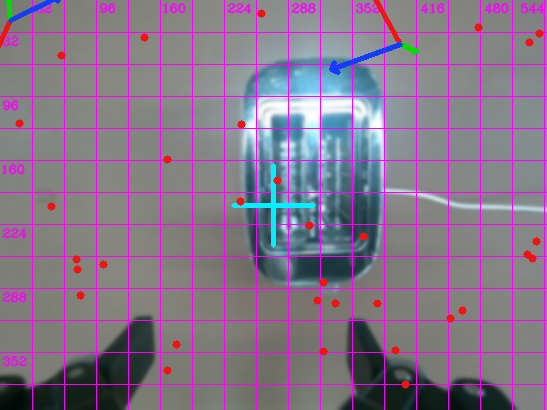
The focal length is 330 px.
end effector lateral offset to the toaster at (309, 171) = Right by 5.0 cm.
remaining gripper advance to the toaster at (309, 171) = 20.7 cm.
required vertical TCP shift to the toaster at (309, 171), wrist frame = Up by 7.5 cm.
